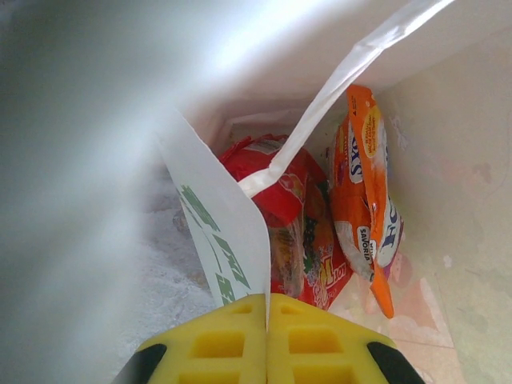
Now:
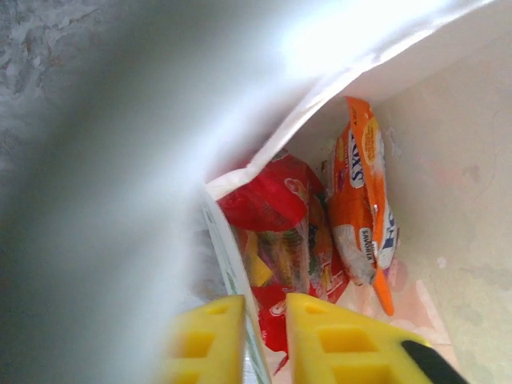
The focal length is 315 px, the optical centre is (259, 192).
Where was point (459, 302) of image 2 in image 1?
[464, 305]
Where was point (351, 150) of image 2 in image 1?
[351, 142]
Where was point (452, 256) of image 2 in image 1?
[458, 256]
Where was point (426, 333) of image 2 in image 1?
[429, 333]
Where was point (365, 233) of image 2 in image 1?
[363, 232]
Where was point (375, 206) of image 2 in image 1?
[374, 204]
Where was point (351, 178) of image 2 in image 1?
[350, 172]
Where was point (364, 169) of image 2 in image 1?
[363, 163]
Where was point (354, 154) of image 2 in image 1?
[353, 146]
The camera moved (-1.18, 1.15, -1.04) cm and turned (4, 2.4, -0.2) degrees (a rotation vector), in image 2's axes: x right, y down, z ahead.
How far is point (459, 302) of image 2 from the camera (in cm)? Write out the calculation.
In image 1: (464, 305)
Lens distortion: small
Without the rotation = (464, 305) rotated by (-4, -2.4, 0.2) degrees = (451, 328)
Disparity in y = 328 - 302 = 26 px
Pixels from centre = 328 - 192 = 136 px
Depth = (focal length * move down - pixels from centre * move ahead) / disparity = (315 * 1.15 - 136 * (-1.04)) / 26 = (362.25 - (-141.44)) / 26 = 503.69 / 26 = 19.4 cm
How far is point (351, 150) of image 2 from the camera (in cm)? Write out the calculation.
In image 1: (351, 142)
Lens distortion: small
Without the rotation = (351, 142) rotated by (-4, -2.4, 0.2) degrees = (336, 165)
Disparity in x = 336 - 351 = -15 px
Pixels from centre = 336 - 259 = 77 px
Depth = (focal length * move right - pixels from centre * move ahead) / disparity = (315 * (-1.18) - 77 * (-1.04)) / (-15) = (-371.7 - (-80.08)) / (-15) = -291.62 / (-15) = 19.4 cm
